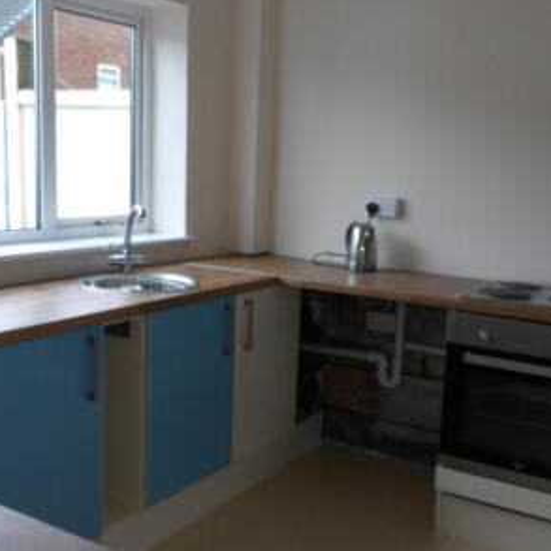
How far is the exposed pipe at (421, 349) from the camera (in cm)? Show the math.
Endpoints: (403, 346), (445, 353)
True size ≈ 19.3 cm
Size in pixels = √((445 − 403)² + (353 − 346)²) = 43 px
Focal length ≈ 760 px
Depth = focal length × true size ÷ size in pixels = 760 × 19.3 ÷ 43 = 341.1 cm
